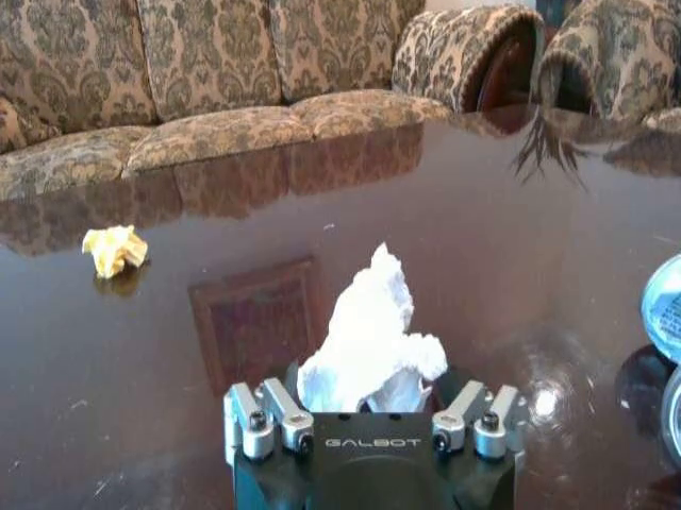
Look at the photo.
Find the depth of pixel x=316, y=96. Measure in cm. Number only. 156.0
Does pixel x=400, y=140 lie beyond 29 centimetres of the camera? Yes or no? Yes
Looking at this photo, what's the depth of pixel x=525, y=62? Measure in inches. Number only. 48.1
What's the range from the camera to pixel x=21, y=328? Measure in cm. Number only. 27.8
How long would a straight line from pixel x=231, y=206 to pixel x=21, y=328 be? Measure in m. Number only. 0.232
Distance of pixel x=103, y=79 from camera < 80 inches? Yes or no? Yes
